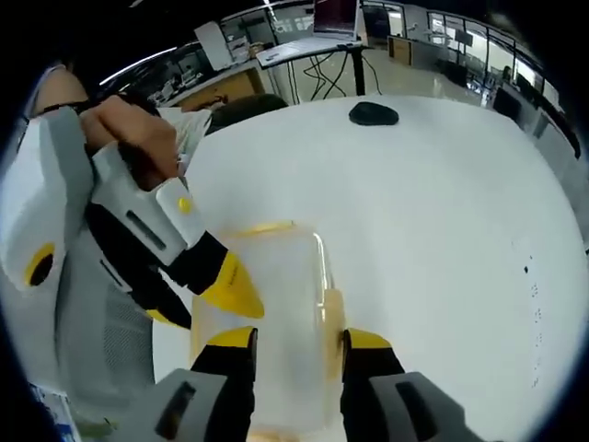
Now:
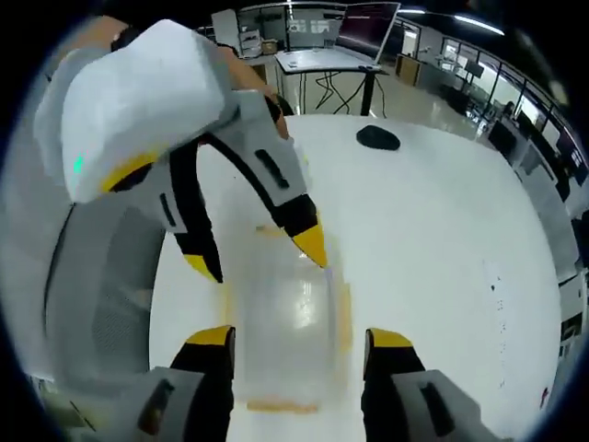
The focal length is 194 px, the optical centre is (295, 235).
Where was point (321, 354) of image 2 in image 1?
[320, 369]
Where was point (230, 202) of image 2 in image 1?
[218, 206]
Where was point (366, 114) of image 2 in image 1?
[362, 94]
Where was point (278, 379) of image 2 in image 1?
[273, 396]
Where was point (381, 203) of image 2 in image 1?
[383, 183]
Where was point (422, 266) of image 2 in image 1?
[441, 253]
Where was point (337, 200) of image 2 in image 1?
[331, 187]
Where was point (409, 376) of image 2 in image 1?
on the gripper
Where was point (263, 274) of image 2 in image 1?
[252, 281]
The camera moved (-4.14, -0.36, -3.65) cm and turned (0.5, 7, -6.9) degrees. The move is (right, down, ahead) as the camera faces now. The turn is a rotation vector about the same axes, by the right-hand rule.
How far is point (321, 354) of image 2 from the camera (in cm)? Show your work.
Same point in image 1: (320, 369)
Lens distortion: too large to triangulate
Depth by eye ≈ 19.7 cm
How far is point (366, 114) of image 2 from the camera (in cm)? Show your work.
Same point in image 1: (362, 94)
Lens distortion: too large to triangulate
Depth by eye ≈ 63.6 cm
